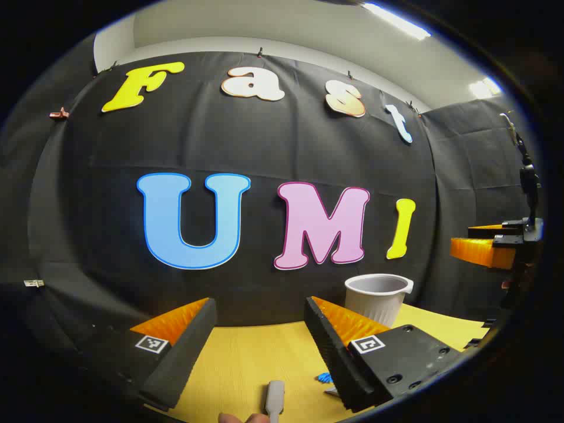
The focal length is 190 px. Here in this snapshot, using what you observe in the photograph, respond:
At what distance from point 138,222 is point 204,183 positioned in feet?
0.710

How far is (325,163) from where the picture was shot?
1.934 feet

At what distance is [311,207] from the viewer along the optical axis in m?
0.545

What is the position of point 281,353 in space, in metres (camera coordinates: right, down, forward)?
(0.017, 0.488, 0.417)

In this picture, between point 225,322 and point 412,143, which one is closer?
point 225,322

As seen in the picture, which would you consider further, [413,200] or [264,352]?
[413,200]

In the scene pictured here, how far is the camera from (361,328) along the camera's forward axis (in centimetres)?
8.6

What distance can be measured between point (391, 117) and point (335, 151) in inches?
20.26

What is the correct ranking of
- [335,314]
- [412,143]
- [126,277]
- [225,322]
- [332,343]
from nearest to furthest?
[332,343], [335,314], [126,277], [225,322], [412,143]

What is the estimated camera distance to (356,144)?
64.9 cm

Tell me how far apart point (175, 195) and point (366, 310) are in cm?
61.8

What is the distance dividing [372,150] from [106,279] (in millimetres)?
1085

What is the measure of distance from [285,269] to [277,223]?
0.531 ft

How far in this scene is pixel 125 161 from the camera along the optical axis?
36.1 cm

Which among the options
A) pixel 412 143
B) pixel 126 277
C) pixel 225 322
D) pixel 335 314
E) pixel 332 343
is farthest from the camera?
pixel 412 143

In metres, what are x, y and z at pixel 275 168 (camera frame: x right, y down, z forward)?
(-0.017, -0.137, 0.519)

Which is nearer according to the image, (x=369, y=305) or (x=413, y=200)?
(x=369, y=305)

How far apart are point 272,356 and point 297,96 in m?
1.027

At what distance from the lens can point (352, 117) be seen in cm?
66.8

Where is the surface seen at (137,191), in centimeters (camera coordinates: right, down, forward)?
(-37.0, -6.3, 37.7)

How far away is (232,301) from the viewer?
0.501 m

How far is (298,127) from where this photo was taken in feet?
1.891

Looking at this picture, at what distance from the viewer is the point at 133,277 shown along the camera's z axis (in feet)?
1.252
